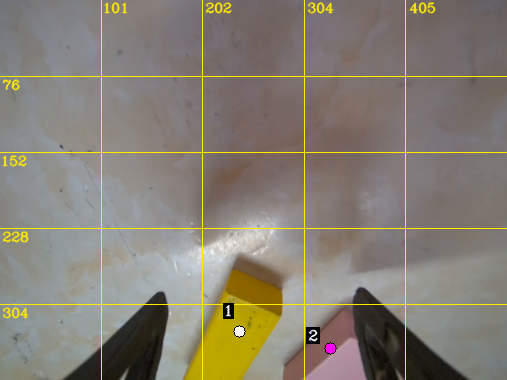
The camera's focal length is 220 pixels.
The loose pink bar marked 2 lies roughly 4.5 cm from the fingertips.
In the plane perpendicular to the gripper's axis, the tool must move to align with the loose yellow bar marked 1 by 0.8 cm to the left and 2.1 cm down.
